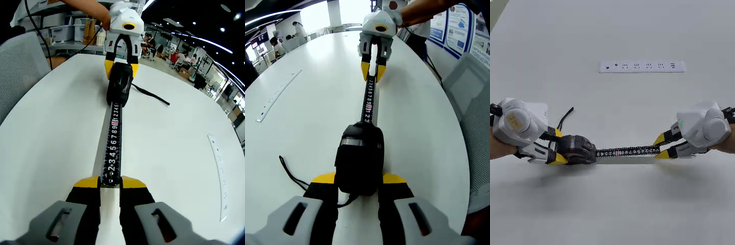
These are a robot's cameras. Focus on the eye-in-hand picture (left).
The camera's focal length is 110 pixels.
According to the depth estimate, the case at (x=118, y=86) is 19.6cm from the camera.
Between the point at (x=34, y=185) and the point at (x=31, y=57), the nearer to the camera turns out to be the point at (x=34, y=185).
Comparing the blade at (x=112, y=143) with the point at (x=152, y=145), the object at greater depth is the point at (x=152, y=145).
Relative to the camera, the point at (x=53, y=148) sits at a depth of 14.0cm.
